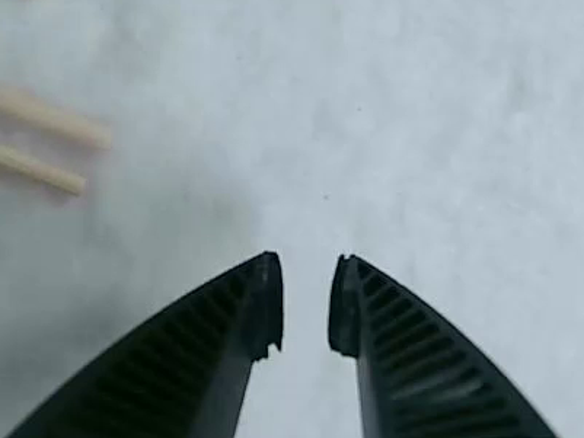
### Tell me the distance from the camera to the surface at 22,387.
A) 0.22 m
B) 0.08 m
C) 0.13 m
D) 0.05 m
C

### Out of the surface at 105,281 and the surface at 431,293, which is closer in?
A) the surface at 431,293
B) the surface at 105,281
B

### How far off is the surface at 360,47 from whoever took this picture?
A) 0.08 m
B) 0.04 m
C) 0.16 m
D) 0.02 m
C

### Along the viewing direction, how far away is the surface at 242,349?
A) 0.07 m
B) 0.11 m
B

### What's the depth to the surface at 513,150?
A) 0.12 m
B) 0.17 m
B

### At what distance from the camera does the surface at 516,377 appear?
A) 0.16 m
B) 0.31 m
A

